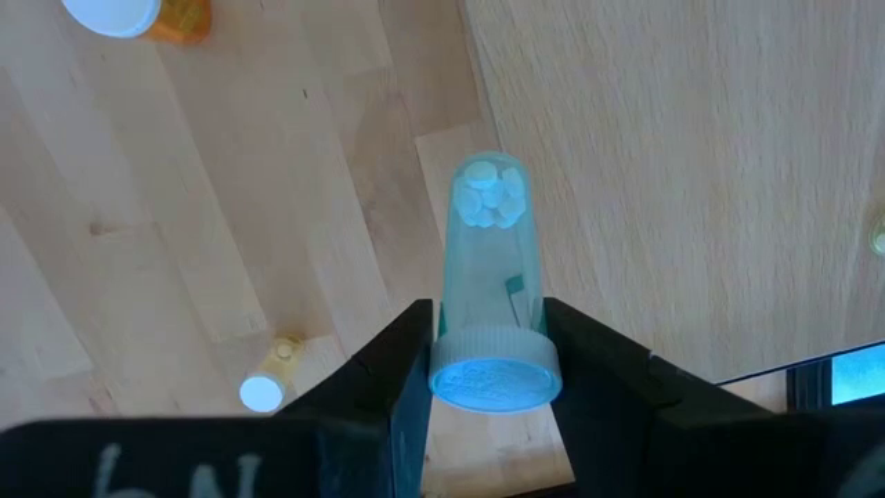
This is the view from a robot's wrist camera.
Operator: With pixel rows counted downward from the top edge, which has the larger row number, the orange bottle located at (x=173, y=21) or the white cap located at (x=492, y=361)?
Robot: the white cap
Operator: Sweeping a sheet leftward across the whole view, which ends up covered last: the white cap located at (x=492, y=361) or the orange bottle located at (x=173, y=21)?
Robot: the orange bottle
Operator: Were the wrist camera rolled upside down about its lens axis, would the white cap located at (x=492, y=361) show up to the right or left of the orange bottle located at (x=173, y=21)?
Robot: left
